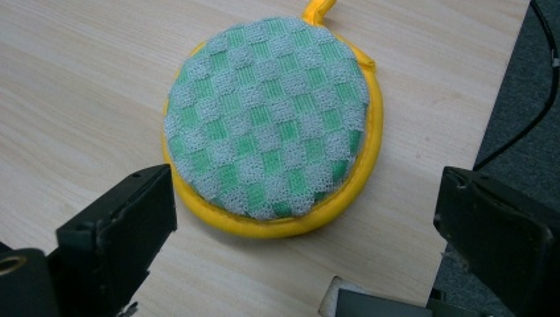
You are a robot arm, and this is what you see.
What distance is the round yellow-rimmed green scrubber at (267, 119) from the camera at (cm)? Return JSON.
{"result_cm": 13.9}
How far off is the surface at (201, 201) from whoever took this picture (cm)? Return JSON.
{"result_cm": 14.8}
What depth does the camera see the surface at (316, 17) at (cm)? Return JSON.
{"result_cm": 16.8}
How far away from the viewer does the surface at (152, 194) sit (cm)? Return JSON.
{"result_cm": 7.8}
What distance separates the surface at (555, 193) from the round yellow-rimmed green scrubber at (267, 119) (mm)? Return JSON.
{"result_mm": 923}
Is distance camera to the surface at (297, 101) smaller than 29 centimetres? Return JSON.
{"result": true}
